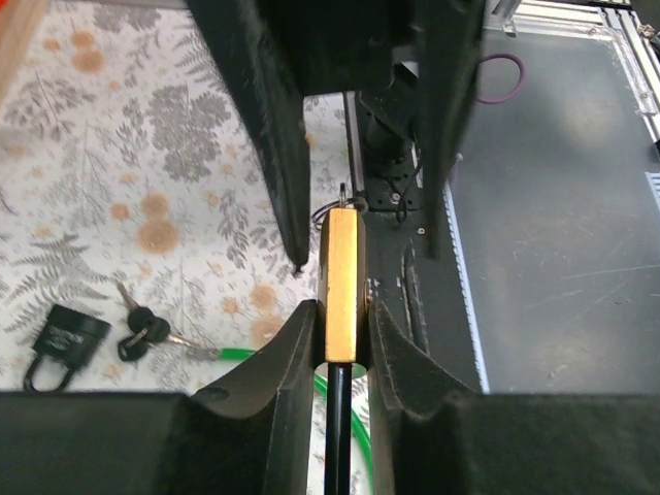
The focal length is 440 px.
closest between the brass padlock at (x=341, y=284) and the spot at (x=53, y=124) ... the brass padlock at (x=341, y=284)
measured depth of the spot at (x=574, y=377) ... 0.516 metres
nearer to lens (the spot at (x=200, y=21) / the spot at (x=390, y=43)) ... the spot at (x=200, y=21)
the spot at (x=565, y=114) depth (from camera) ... 0.693 metres
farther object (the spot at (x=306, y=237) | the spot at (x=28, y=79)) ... the spot at (x=28, y=79)
